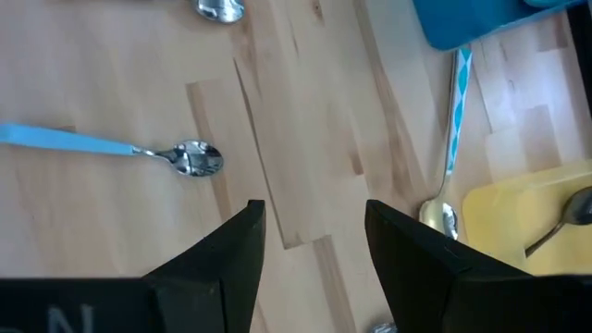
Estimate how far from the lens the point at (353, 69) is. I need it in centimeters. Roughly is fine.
27 centimeters
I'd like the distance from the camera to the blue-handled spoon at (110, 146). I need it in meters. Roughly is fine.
0.23 meters
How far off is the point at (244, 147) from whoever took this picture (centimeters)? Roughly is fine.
25 centimeters
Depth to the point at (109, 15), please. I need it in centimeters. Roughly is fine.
23 centimeters
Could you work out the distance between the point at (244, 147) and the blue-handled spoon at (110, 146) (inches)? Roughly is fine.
4 inches
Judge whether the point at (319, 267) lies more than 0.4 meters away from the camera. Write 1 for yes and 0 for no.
0
